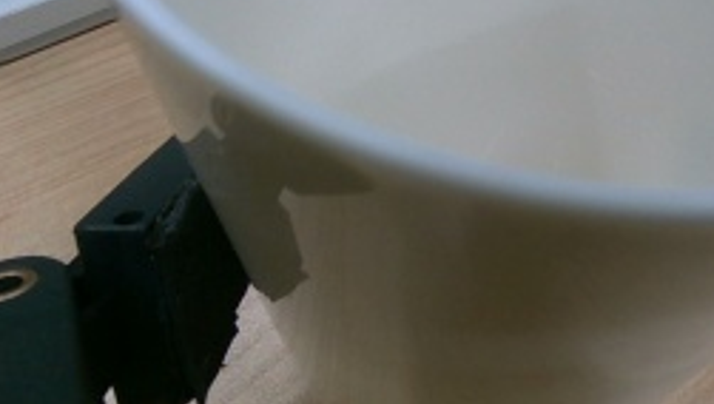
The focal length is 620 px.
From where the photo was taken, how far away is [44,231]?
15.0cm

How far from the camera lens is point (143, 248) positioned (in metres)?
0.073

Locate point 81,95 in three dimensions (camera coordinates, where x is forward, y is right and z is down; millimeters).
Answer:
(172, -72, -28)

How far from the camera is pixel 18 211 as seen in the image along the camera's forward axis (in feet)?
0.502

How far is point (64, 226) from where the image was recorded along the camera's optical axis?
0.495 feet

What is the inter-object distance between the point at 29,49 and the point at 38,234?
5.8 cm

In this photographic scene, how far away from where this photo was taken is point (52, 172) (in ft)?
0.521

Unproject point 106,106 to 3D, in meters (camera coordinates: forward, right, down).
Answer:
(0.169, -0.064, -0.025)

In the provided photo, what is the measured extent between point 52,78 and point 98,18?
21mm

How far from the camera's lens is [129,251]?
74mm

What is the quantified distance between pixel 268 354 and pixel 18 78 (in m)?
0.105

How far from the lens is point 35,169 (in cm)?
15.9

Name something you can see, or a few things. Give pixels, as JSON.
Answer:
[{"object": "open white paper cup", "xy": [553, 172]}]

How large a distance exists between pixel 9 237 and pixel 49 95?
0.139 feet

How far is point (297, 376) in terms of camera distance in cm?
13.2
